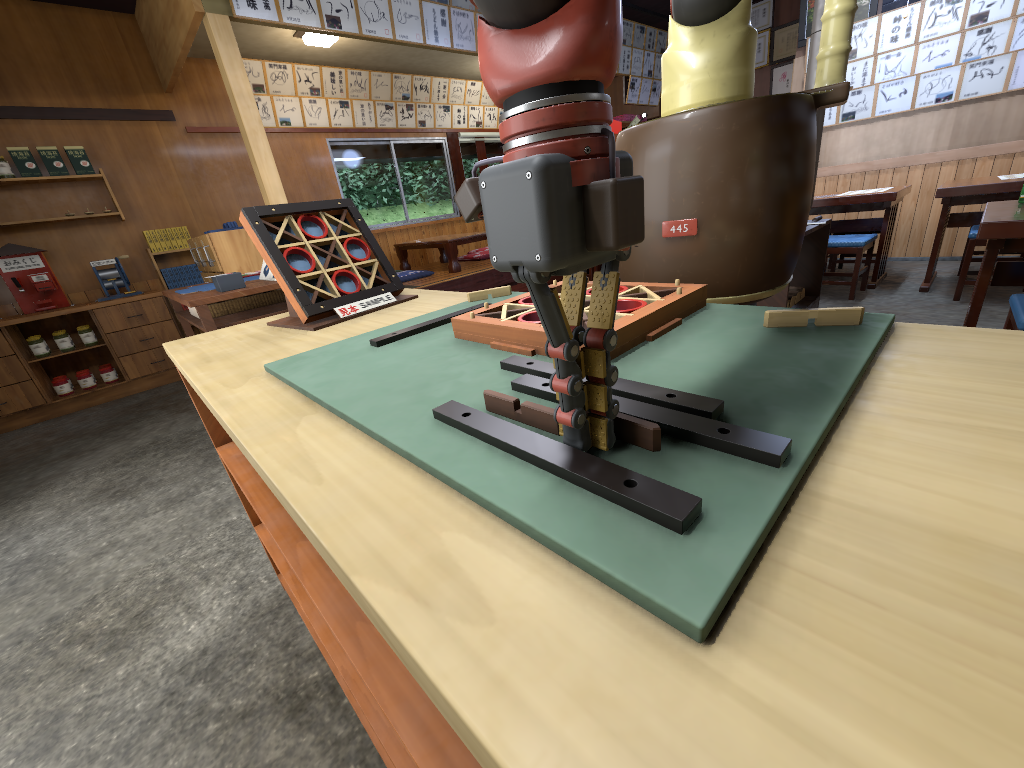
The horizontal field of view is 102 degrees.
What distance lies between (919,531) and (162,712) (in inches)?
59.67

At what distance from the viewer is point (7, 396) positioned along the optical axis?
2989mm

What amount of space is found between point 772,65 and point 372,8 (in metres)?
4.853

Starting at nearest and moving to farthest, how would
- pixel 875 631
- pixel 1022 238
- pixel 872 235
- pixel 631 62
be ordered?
1. pixel 875 631
2. pixel 1022 238
3. pixel 872 235
4. pixel 631 62

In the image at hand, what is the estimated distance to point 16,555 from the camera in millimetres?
1678

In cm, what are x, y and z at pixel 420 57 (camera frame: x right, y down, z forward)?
(-97.3, -347.4, 444.3)

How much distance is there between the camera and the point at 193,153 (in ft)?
12.465

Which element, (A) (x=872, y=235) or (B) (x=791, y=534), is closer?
(B) (x=791, y=534)

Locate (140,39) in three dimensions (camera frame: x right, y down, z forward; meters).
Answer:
(-3.057, -2.835, 3.436)

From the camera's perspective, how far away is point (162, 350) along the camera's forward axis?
3530 millimetres

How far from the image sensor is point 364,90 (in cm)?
463.7

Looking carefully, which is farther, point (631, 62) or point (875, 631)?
point (631, 62)

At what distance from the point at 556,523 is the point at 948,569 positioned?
19.1 cm

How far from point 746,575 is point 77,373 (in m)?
4.804

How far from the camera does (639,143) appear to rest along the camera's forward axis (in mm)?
757

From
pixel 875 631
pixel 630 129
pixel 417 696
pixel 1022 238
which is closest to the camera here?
pixel 875 631

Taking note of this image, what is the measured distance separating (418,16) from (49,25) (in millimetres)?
2719

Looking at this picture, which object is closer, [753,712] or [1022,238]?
[753,712]

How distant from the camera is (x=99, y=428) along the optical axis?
287.2 cm

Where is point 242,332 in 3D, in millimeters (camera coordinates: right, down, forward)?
(-649, -124, 1005)

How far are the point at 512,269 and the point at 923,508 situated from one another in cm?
27.2

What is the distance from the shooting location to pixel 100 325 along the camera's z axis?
3263mm

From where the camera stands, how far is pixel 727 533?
0.226m
